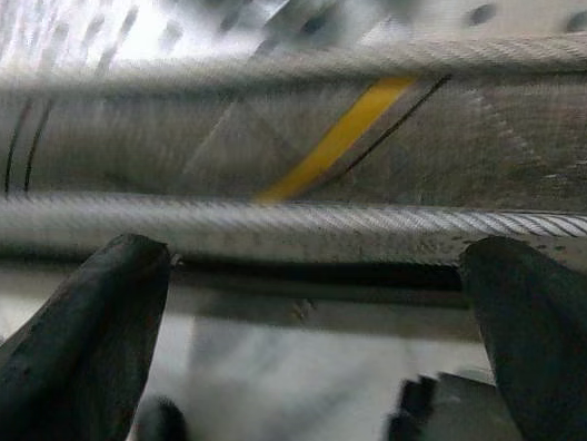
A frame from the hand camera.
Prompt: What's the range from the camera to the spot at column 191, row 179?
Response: ~18.5 centimeters

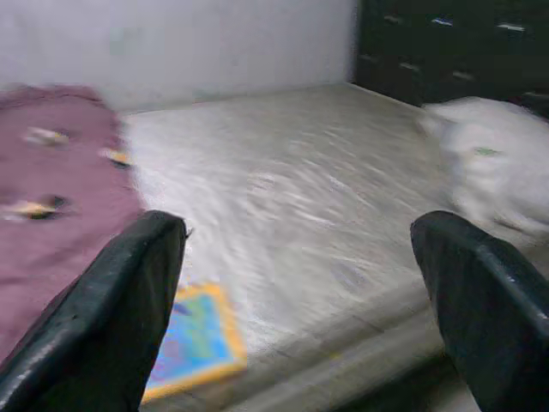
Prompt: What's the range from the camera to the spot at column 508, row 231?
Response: ~68.5 centimeters

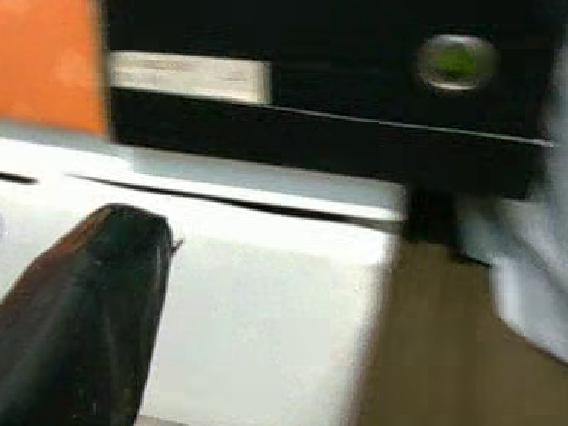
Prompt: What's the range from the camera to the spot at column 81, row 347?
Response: ~6.7 centimeters

